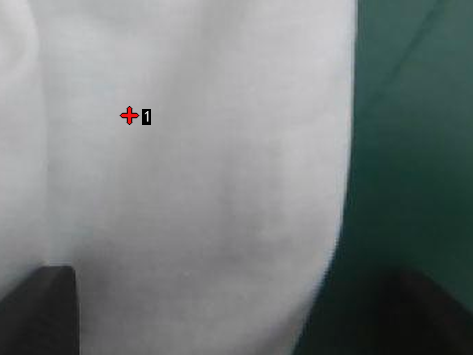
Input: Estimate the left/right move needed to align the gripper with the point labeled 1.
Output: Roughly 0.018 m left for the point labeled 1.
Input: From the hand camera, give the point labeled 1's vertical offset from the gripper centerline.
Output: 0.035 m up in the tool frame.
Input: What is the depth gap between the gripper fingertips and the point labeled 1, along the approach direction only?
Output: That'd be 0.010 m.
